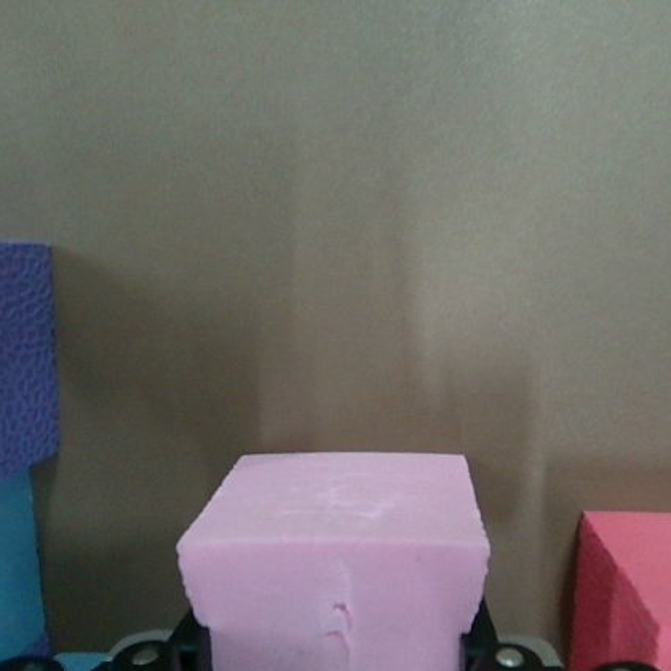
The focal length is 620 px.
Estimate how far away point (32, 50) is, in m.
0.161
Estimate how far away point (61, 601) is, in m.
0.190
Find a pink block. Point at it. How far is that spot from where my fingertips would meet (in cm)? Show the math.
Where the fingertips would meet: at (344, 624), depth ~ 16.4 cm
Pink block: at (334, 567), depth ~ 11.9 cm
Forward = object depth - fingertip depth = 11.9 - 16.4 = -4.5 cm
Right of the fingertips ~ 0.1 cm
Down from the fingertips ~ -2.8 cm
Straight-line distance = sqrt(forward**2 + right**2 + down**2) = sqrt((-4.5)**2 + 0.1**2 + (-2.8)**2) = 5.3 cm
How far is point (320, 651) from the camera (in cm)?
12.5
